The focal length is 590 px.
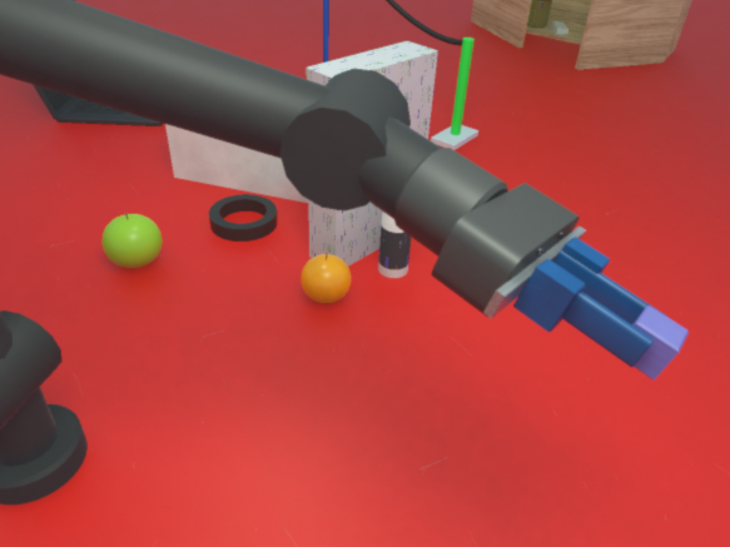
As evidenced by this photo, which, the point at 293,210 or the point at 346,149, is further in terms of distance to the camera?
the point at 293,210

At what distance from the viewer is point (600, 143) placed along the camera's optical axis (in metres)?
1.311

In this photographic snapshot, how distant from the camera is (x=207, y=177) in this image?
42.47 inches

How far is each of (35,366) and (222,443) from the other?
0.203 meters

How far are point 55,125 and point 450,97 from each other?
914 mm

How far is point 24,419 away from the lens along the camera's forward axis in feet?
1.796

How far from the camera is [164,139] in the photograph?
1.226 m

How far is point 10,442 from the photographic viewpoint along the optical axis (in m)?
0.551

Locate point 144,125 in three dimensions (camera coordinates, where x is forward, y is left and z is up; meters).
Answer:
(1.273, 0.473, 0.317)

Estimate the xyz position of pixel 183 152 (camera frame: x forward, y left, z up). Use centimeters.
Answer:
(106.1, 32.5, 21.8)

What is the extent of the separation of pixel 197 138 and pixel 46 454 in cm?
61.4

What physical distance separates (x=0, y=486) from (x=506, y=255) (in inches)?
20.37

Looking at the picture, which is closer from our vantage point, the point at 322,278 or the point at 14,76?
the point at 14,76

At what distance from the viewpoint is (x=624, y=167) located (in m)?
1.220

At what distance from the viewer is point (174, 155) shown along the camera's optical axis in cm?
107.2

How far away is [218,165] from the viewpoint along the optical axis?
105.7 cm
